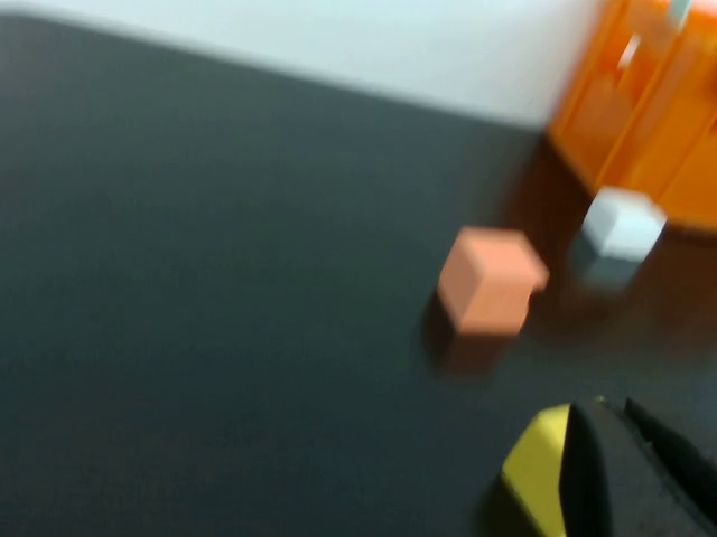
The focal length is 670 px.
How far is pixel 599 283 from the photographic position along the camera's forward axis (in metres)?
0.422

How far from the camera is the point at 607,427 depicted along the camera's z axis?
98 mm

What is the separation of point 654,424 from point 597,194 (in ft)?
1.466

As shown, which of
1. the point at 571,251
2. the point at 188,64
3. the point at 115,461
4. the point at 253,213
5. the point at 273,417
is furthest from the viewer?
the point at 188,64

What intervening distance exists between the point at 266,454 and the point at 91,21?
0.419 metres

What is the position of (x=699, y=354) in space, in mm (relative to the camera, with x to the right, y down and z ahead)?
(196, 43, 388)

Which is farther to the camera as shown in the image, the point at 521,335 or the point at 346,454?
the point at 521,335

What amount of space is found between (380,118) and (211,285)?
26.3cm

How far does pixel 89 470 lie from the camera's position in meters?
0.233

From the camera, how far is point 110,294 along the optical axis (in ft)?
0.990

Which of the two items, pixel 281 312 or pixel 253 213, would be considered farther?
pixel 253 213

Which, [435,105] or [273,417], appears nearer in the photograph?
[273,417]

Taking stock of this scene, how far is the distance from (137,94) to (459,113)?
0.269 m

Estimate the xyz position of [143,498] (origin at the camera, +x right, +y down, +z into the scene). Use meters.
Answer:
(-0.071, 0.074, 0.230)

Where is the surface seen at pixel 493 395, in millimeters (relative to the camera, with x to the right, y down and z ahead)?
(65, 54, 315)

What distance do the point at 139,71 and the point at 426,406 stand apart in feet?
1.096

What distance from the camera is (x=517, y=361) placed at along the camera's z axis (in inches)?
13.37

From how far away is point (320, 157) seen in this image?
45.7 centimetres

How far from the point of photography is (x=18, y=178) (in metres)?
0.351

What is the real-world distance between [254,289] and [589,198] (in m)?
0.302

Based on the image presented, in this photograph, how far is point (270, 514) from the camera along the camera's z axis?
23.7cm

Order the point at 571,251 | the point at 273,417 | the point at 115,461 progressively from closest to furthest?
1. the point at 115,461
2. the point at 273,417
3. the point at 571,251

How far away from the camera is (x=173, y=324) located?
0.973 ft
